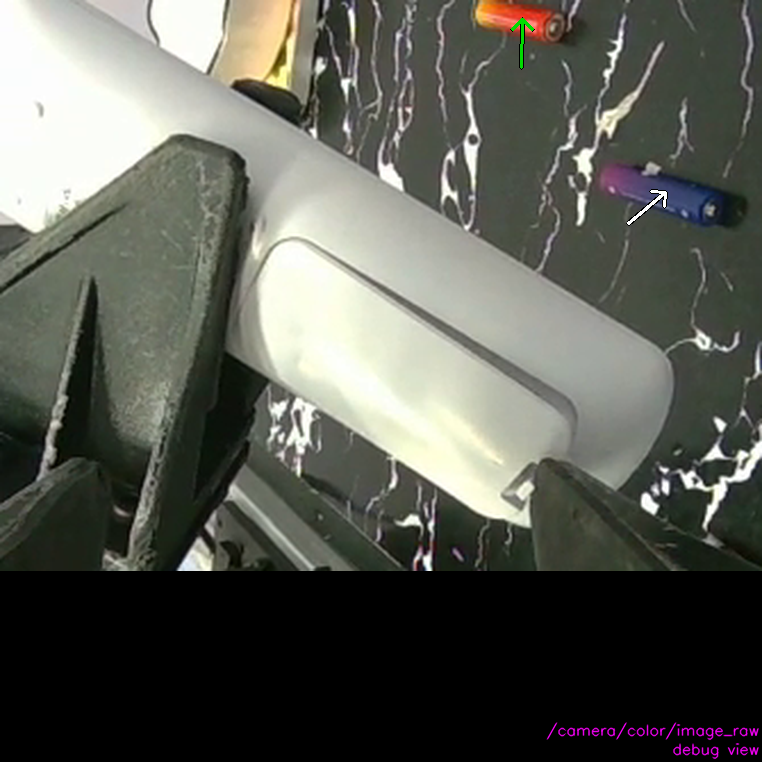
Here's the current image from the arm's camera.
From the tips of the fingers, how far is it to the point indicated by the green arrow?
23.7 cm
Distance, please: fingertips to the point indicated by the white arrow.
17.4 cm
